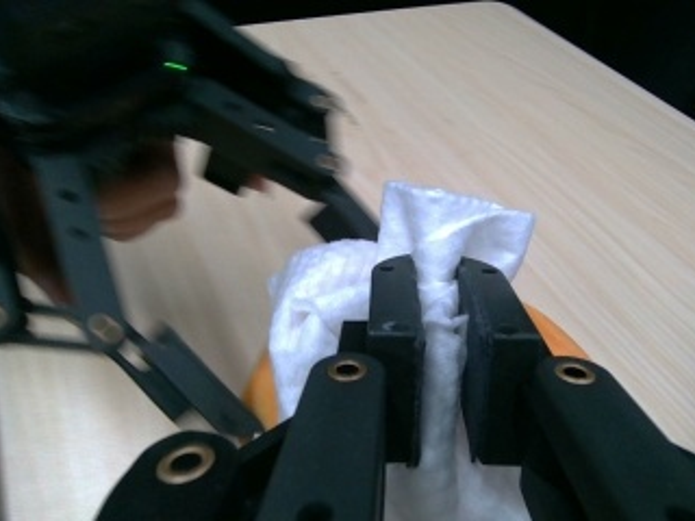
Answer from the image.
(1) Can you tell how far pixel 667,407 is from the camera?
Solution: 23.9 cm.
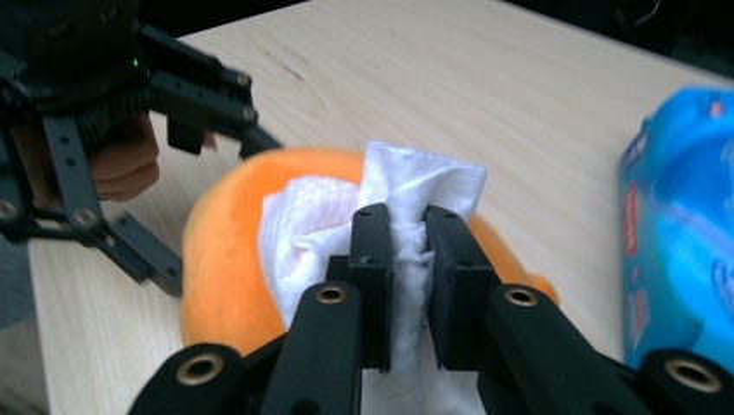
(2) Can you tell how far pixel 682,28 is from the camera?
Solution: 126.1 cm.
